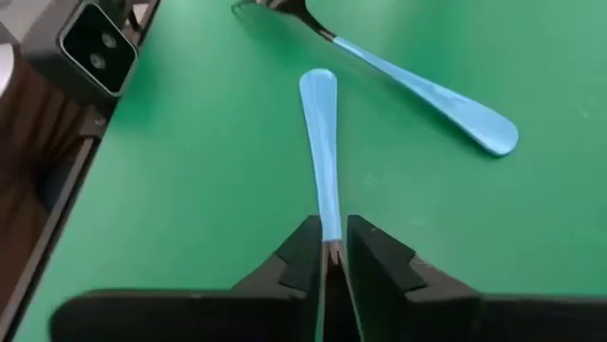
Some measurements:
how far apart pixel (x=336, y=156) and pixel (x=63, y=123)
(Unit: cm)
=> 60.3 cm.
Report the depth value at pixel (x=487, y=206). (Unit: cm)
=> 13.5 cm.
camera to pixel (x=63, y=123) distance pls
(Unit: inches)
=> 21.6 in.
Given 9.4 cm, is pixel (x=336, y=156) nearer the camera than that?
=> No.
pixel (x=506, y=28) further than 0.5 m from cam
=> No.
